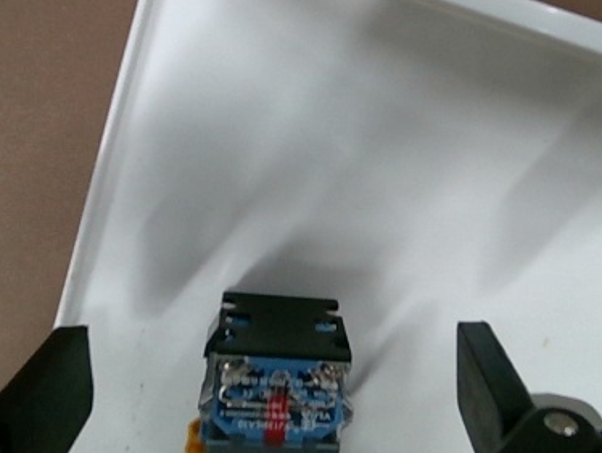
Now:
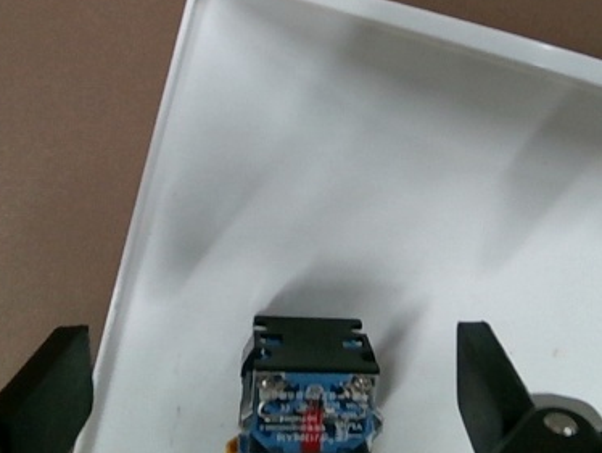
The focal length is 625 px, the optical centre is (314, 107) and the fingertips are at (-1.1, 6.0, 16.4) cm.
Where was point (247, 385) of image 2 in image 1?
[209, 367]
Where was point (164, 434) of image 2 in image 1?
[127, 410]
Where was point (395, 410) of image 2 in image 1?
[367, 399]
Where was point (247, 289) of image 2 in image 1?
[217, 262]
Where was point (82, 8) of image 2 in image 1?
out of view
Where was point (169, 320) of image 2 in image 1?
[132, 293]
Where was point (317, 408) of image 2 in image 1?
[283, 395]
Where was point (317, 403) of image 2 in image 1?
[283, 390]
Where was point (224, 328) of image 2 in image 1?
[191, 302]
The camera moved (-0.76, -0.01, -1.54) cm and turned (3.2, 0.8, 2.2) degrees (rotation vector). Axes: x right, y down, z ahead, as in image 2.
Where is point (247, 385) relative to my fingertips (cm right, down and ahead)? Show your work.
Same point in image 1: (209, 367)
Lens distortion: small
Without the rotation = (209, 367) rotated by (-3.2, -0.8, -2.2) degrees = (208, 414)
Parallax in x = 208 - 247 = -39 px
Pixels from centre = 208 - 314 = -106 px
Depth = (focal length × move right - pixels from centre × move ahead) / parallax = (625 × (-0.76) - (-106) × (-1.54)) / (-39) = (-475 - 163.24) / (-39) = -638.24 / (-39) = 16.4 cm
Right of the camera = (x - centre x) × depth / focal length = (247 - 314) × 16.4 / 625 = -1.8 cm
Down from the camera = (y - centre y) × depth / focal length = (385 - 107) × 16.4 / 625 = 7.3 cm
Offset = (right, down, depth) - fingertips = (-1.8, 7.3, 16.4) - (-1.1, 6.0, 16.4) = (-0.7, 1.3, 0.0) cm
Would the fingertips close on that exact spot? maybe
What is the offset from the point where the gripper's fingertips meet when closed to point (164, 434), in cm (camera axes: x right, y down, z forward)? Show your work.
Same point in image 1: (127, 410)
Lens distortion: small
Without the rotation = (127, 410) rotated by (-3.2, -0.8, -2.2) degrees = (125, 463)
Parallax in x = 125 - 164 = -39 px
Pixels from centre = 125 - 314 = -189 px
Depth = (focal length × move right - pixels from centre × move ahead) / parallax = (625 × (-0.76) - (-189) × (-1.54)) / (-39) = (-475 - 291.06) / (-39) = -766.06 / (-39) = 19.6 cm
Right of the camera = (x - centre x) × depth / focal length = (164 - 314) × 19.6 / 625 = -4.7 cm
Down from the camera = (y - centre y) × depth / focal length = (434 - 107) × 19.6 / 625 = 10.3 cm
Offset = (right, down, depth) - fingertips = (-4.7, 10.3, 19.6) - (-1.1, 6.0, 16.4) = (-3.6, 4.3, 3.2) cm
Would the fingertips close on that exact spot? no
